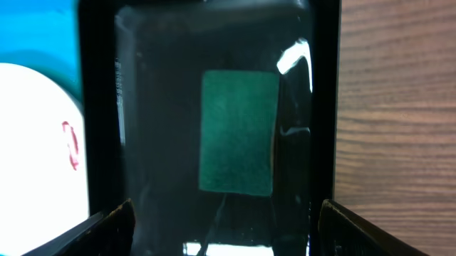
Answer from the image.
Measure the width of the green sponge from the image. 52 mm
Longest side of the green sponge — how long? 90 mm
